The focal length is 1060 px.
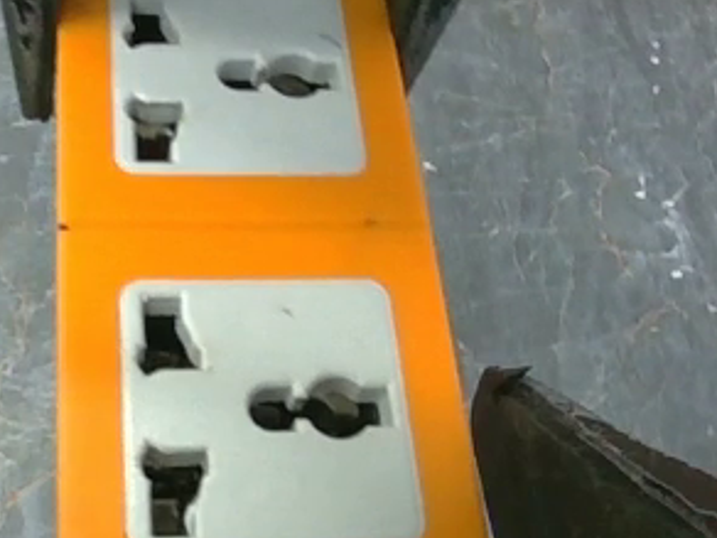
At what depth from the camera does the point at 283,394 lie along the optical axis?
127 millimetres

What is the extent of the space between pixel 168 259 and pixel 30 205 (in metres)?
0.229

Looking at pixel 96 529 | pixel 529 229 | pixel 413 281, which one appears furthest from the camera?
pixel 529 229

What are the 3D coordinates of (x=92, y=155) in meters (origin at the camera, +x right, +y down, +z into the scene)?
(-0.035, -0.015, 0.134)

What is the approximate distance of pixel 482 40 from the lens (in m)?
0.407

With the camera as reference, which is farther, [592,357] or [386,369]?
[592,357]

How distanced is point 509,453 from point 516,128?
26.5 centimetres

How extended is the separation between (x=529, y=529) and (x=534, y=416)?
0.014 m

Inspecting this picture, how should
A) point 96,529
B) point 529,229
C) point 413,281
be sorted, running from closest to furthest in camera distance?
point 96,529 → point 413,281 → point 529,229

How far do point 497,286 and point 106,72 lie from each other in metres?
0.235

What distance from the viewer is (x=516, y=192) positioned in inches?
14.90

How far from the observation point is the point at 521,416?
0.135 m

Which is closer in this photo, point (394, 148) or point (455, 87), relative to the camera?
point (394, 148)

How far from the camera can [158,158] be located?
0.139 meters

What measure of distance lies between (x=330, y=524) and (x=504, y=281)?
0.250m

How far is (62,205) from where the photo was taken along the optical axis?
13.0 centimetres

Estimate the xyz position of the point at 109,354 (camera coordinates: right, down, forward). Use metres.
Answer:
(-0.029, 0.010, 0.122)

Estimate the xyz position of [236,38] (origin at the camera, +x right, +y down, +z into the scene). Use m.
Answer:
(-0.017, -0.032, 0.148)

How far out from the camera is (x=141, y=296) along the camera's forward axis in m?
0.126

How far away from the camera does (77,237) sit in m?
0.128

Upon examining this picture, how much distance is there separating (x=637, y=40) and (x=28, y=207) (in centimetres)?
23.6

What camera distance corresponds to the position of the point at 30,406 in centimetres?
31.0
